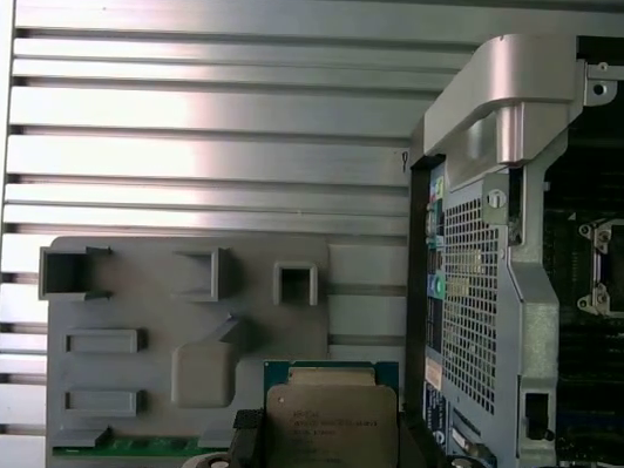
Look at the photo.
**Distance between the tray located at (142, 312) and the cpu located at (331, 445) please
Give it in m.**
0.251 m

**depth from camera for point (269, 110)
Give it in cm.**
37.8 cm

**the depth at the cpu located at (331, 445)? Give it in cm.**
14.9 cm

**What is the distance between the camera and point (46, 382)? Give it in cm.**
36.0 cm

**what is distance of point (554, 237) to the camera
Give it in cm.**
35.3 cm

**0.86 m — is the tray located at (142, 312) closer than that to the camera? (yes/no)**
Yes

